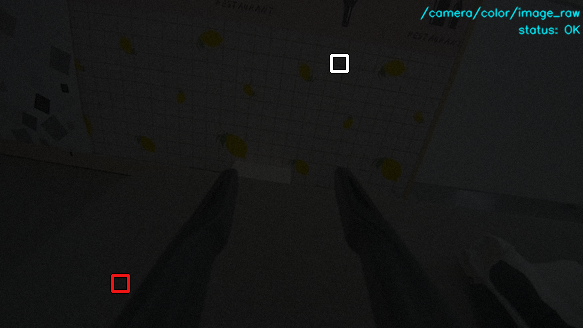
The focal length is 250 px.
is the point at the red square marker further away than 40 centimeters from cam Nope
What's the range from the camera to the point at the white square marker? 82.4 centimeters
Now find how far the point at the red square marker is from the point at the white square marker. 80.3 centimeters
